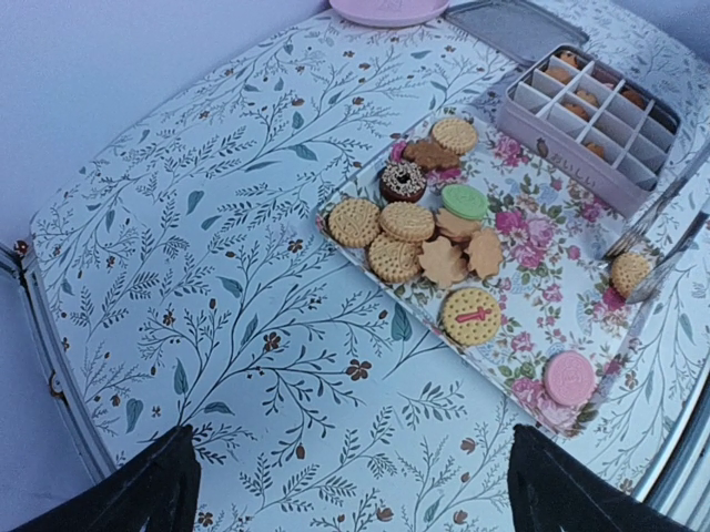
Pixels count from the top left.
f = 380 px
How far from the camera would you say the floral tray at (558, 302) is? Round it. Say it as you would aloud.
twenty-nine centimetres
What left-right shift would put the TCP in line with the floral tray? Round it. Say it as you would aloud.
right by eighteen centimetres
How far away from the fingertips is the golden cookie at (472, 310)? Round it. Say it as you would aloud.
twenty-two centimetres
